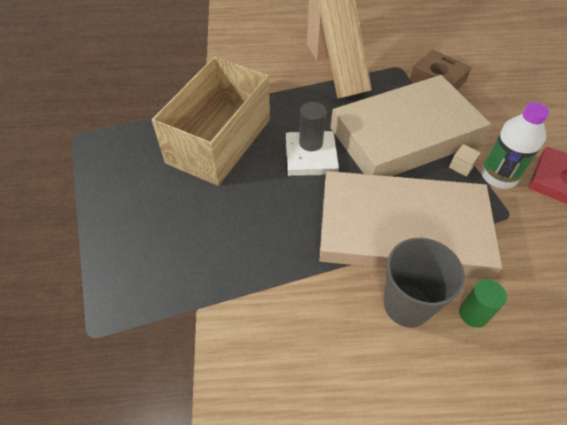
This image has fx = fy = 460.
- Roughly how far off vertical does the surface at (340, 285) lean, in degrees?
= 90
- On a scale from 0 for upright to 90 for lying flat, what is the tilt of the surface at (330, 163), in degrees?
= 89
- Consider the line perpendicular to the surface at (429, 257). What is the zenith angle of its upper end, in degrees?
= 82
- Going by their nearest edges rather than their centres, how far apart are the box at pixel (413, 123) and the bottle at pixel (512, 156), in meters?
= 0.04
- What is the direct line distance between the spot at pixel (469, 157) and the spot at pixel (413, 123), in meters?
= 0.10
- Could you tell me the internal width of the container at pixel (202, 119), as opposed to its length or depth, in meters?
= 0.10
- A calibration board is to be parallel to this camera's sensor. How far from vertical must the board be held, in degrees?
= 54
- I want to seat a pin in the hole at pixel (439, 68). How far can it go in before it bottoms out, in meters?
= 0.02
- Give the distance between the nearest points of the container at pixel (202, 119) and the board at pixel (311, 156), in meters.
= 0.05
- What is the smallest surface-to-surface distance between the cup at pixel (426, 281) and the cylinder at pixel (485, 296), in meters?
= 0.03
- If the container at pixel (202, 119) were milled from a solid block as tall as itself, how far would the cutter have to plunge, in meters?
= 0.09
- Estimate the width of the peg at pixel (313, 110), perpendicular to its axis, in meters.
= 0.04
